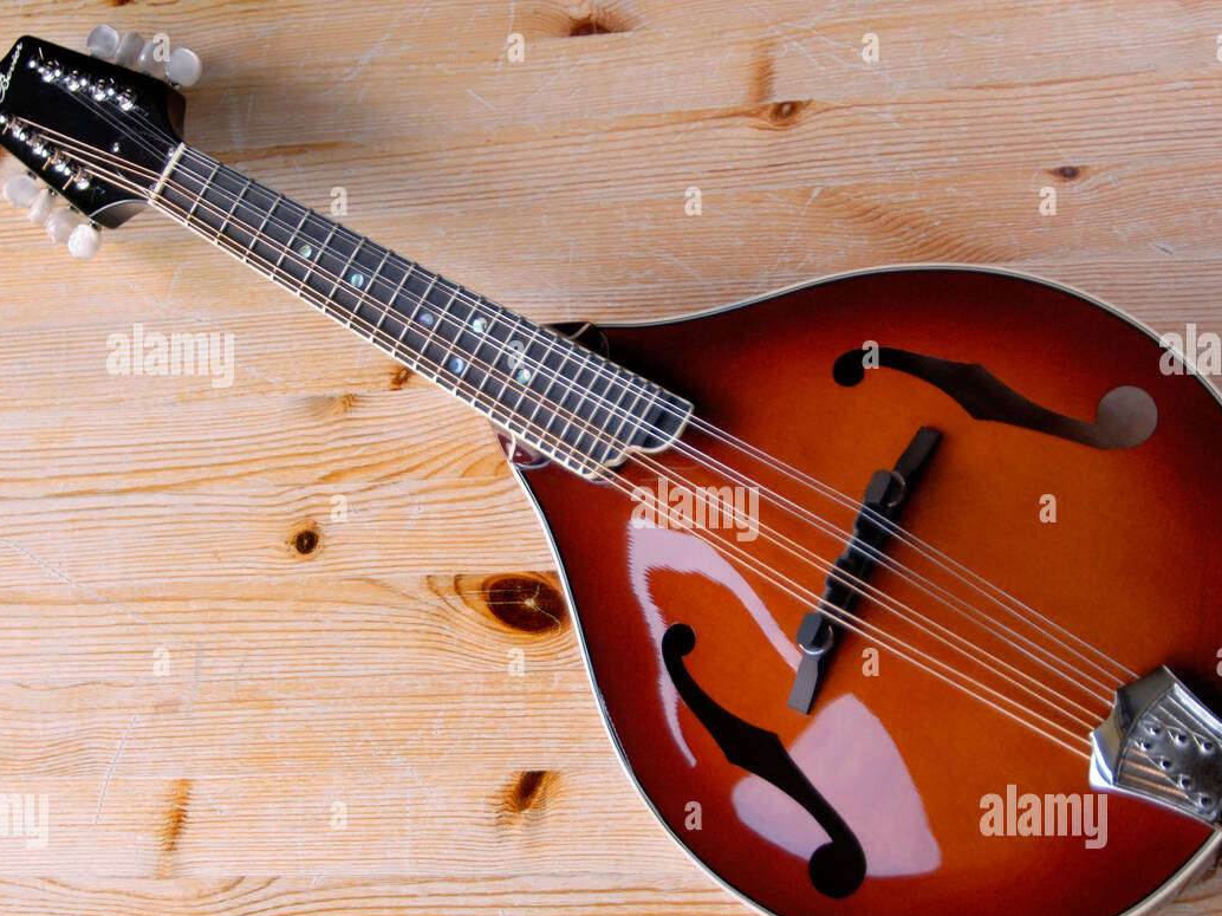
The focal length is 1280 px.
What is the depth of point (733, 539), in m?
0.584
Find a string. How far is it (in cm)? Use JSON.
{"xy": [785, 505], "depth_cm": 58.1}
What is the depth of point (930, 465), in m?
0.562
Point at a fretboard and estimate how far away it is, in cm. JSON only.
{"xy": [433, 323], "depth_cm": 60.3}
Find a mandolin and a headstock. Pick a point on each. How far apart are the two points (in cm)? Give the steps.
Mandolin: pixel (824, 545), depth ≈ 57.4 cm
Headstock: pixel (89, 127), depth ≈ 63.4 cm
Gap in the image plane ≈ 41.3 cm
Depth gap = 63.4 - 57.4 = 6.0 cm
Distance = √(gap in the image plane² + depth gap²) = √(41.3² + 6.0²) = 41.7 cm
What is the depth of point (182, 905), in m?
0.678
